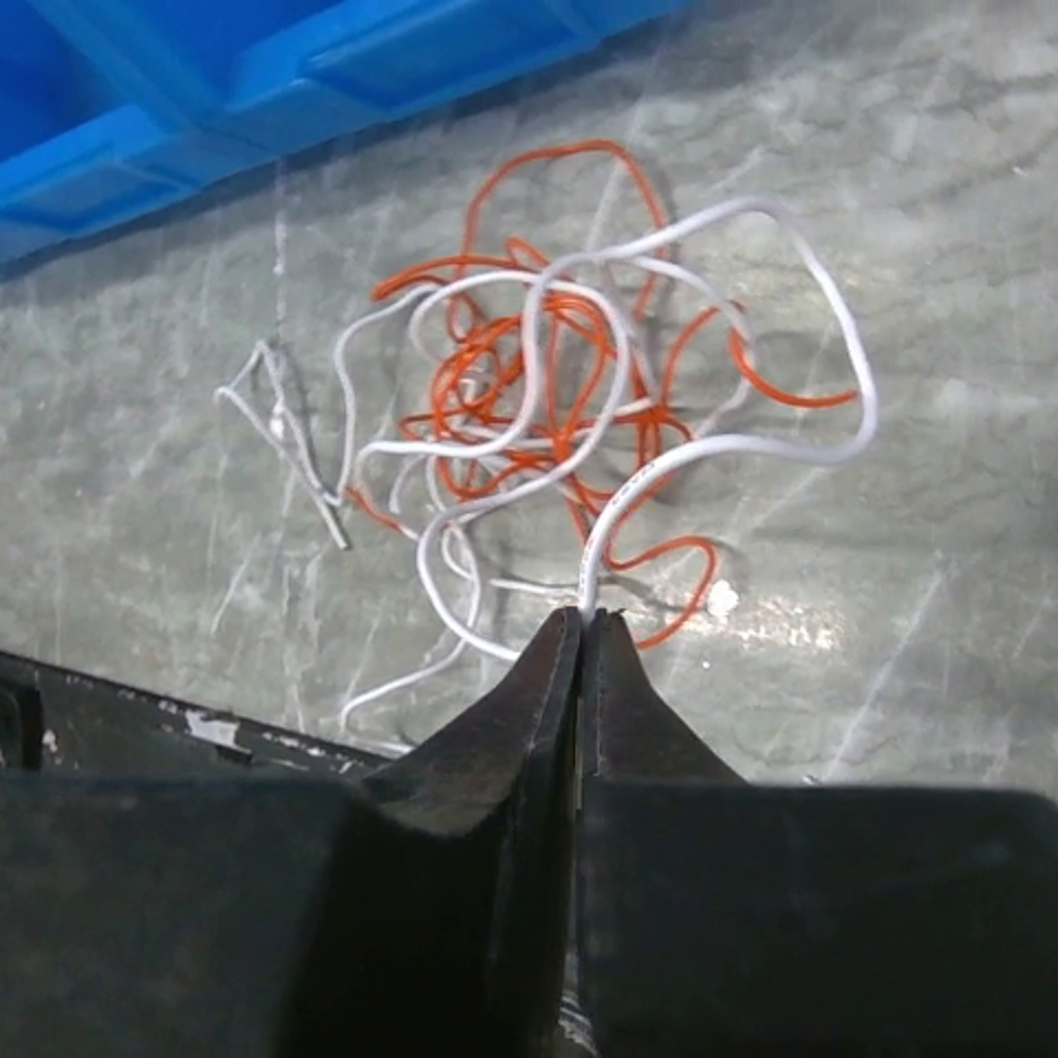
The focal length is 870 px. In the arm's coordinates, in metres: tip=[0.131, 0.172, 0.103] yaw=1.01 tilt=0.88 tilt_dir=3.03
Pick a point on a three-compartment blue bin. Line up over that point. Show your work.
Three-compartment blue bin: pixel (31, 166)
Where the gripper would land: (772, 558)
Offset right in the picture ~ -0.230 m
Offset up in the picture ~ 0.119 m
Picture right, in the arm's axes = (cos(yaw), sin(yaw)) = (cos(1.01), sin(1.01)) = (0.532, 0.847)
Picture up, in the arm's axes = (-sin(yaw), cos(yaw)) = (-0.847, 0.532)
Move = offset right * picture right + offset up * picture up = -0.230 * (0.532, 0.847) + 0.119 * (-0.847, 0.532) = (-0.223, -0.132) m
New position = tip + move = (0.131, 0.172) + (-0.223, -0.132) = (-0.092, 0.040) m
Distance to move = sqrt((-0.223)**2 + (-0.132)**2) = 0.259 m
Lined up to begin with (within 0.02 m)? 0.259 >= 0.02, so no
